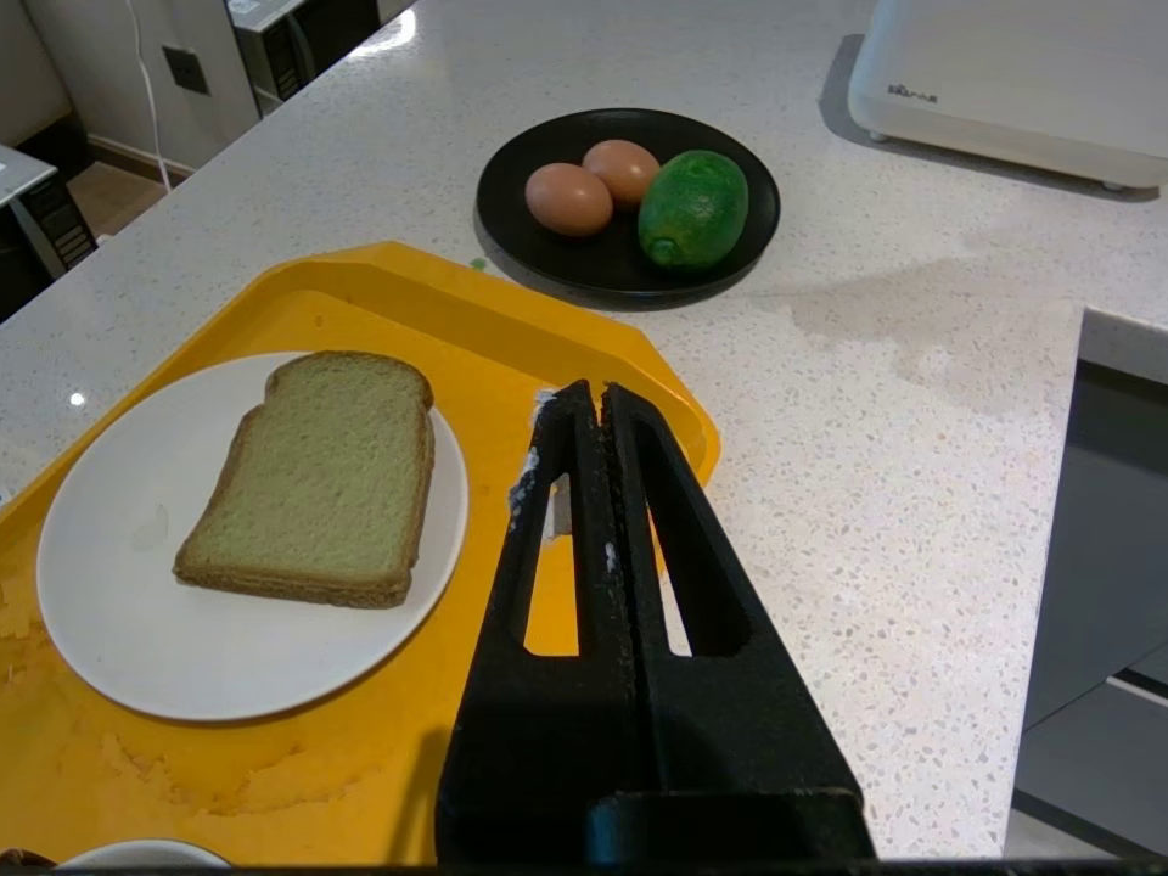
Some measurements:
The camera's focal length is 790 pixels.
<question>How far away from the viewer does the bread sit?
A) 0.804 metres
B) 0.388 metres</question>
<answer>B)</answer>
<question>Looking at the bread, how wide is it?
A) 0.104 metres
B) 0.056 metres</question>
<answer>A)</answer>
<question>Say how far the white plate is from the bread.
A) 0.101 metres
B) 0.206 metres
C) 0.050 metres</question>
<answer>A)</answer>
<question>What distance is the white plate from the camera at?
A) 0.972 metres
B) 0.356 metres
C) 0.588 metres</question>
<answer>B)</answer>
